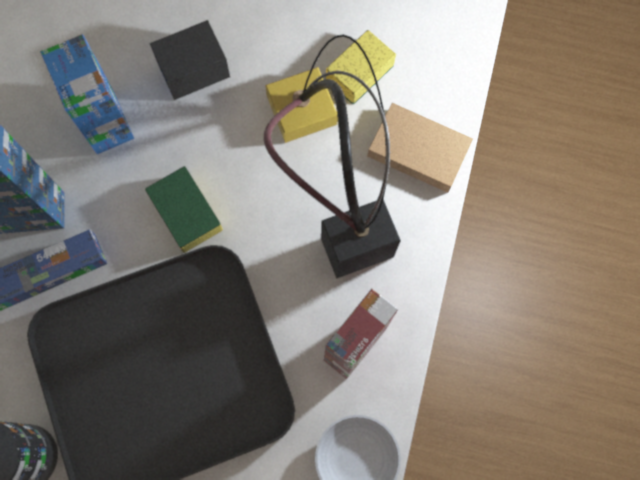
Estimate how far the box seen at column 359, row 333 lies from the tray seen at column 161, row 371 in the physical scene.
about 31.7 centimeters

Are the camera and the box seen at column 359, row 333 separated by more than 75 centimeters?
yes

how far between the sponge seen at column 184, row 209 and pixel column 166, row 349
about 19.8 centimeters

Hey, which is nearer the camera, pixel column 459, row 259 or the tray seen at column 161, row 371?
the tray seen at column 161, row 371

Is the sponge seen at column 184, row 209 out past 200 centimeters from the camera?
no

